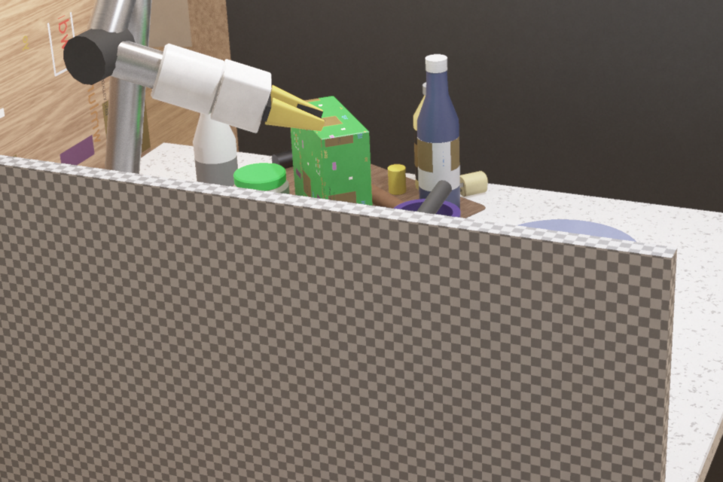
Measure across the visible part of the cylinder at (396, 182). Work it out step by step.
Actual span ≈ 4.5 cm
Opposite edges: (396, 164), (397, 194)
Apparent span = √((397 - 396)² + (194 - 164)²) = 30 px
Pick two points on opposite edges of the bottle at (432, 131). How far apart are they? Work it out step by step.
Actual span ≈ 5.8 cm
Opposite edges: (417, 132), (458, 131)
Apparent span = √((458 - 417)² + (132 - 131)²) = 41 px
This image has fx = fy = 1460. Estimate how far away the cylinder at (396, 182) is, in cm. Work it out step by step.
Distance from the camera = focal length × actual span / apparent span = 1460 × 4.5 / 30 = 219.0 cm
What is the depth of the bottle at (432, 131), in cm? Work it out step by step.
Distance from the camera = focal length × actual span / apparent span = 1460 × 5.8 / 41 = 206.5 cm
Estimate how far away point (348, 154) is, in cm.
185.0
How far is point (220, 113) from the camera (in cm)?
170.7
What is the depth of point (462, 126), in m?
2.500
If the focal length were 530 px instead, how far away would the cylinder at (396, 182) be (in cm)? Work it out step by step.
Distance from the camera = focal length × actual span / apparent span = 530 × 4.5 / 30 = 79.5 cm
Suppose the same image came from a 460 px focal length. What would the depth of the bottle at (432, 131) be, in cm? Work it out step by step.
Distance from the camera = focal length × actual span / apparent span = 460 × 5.8 / 41 = 65.1 cm
